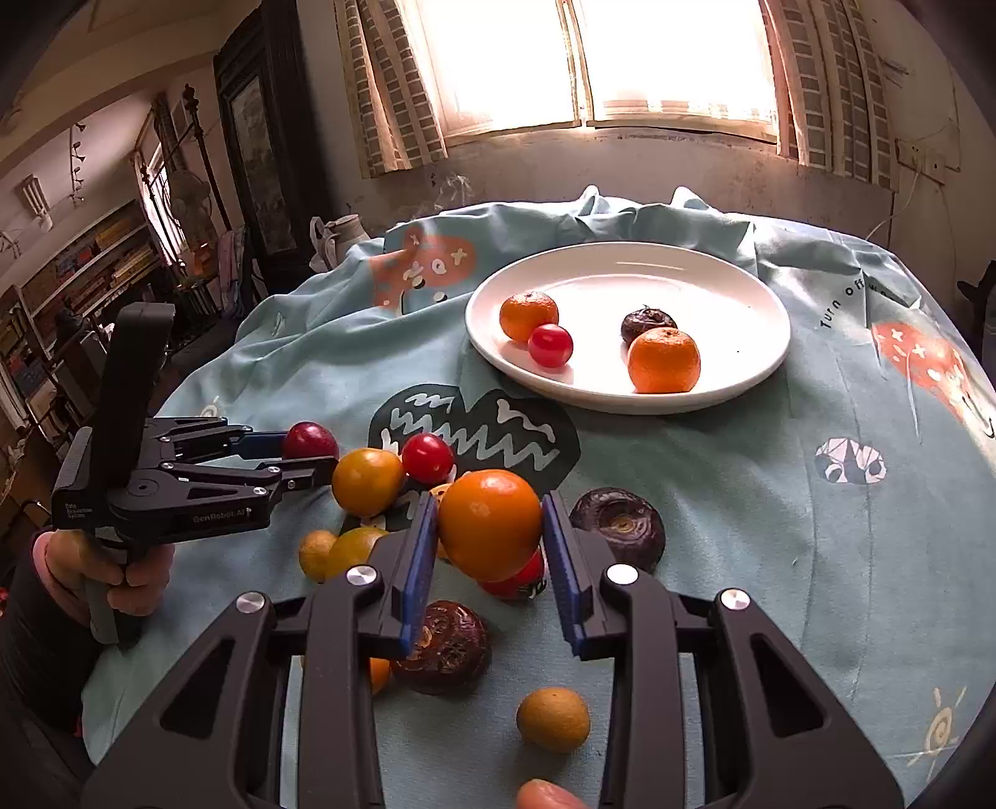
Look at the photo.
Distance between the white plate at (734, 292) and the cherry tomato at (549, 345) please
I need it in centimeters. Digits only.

19.4

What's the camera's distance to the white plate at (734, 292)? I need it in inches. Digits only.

11.2

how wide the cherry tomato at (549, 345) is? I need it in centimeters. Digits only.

3.1

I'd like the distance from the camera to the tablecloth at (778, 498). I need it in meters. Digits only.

0.146

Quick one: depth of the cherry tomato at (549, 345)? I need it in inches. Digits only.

9.7

